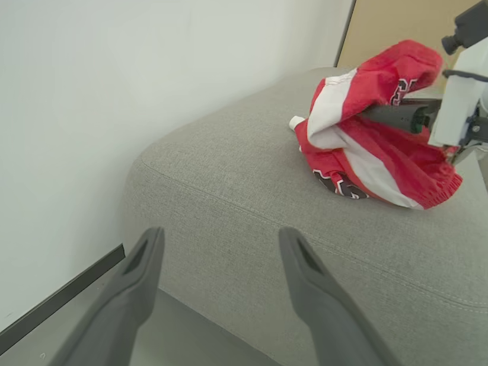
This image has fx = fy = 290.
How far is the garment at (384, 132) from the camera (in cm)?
32.0
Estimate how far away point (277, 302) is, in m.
0.354
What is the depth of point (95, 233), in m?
0.580
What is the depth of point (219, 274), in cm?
38.7
